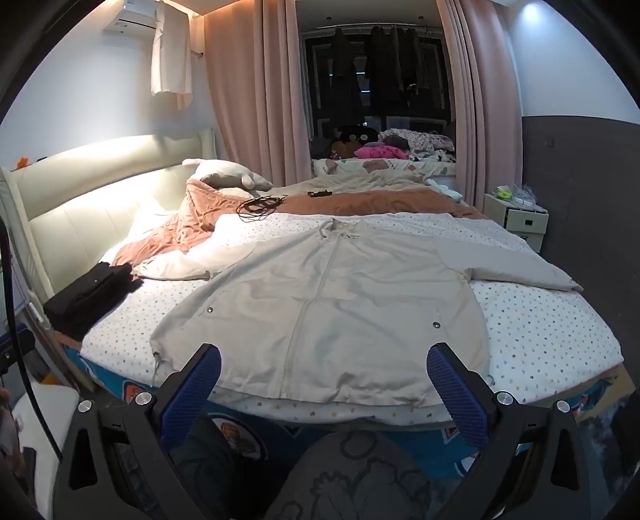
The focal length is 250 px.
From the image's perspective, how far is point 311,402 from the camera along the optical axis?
0.996 feet

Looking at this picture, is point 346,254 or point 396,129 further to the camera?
point 396,129

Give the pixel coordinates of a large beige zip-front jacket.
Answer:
[331,296]

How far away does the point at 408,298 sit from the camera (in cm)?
47.7

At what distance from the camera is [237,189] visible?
1.33 m

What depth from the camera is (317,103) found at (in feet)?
7.52

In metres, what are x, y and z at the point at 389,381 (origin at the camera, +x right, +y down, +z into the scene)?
(0.086, 0.137, 0.292)

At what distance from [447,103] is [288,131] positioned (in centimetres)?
190.2

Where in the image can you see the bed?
(560,320)

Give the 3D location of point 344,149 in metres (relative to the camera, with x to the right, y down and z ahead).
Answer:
(0.192, -1.136, 2.026)

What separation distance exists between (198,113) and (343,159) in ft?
4.57

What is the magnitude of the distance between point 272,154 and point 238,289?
153.2cm

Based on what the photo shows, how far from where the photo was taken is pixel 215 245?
3.091 feet

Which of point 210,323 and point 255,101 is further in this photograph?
point 255,101

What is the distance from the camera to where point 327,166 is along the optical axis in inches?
70.12

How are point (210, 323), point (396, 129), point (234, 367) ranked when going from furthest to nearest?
point (396, 129), point (210, 323), point (234, 367)

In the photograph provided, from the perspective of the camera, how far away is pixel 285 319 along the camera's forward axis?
43.1 centimetres

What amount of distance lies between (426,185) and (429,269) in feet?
3.11

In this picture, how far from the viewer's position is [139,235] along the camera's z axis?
1.02 metres
